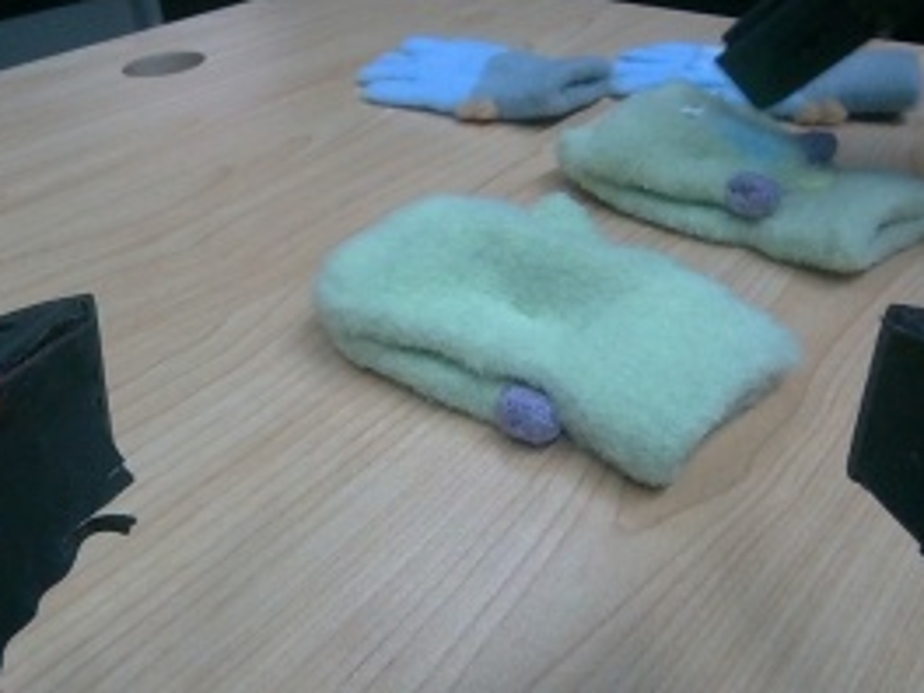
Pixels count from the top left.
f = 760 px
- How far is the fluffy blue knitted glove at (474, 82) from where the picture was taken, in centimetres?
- 36.2 cm
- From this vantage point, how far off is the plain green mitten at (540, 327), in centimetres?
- 18.8 cm
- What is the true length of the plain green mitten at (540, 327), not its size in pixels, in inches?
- 4.2 in
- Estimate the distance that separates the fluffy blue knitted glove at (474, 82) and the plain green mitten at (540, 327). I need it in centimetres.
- 20.6 cm
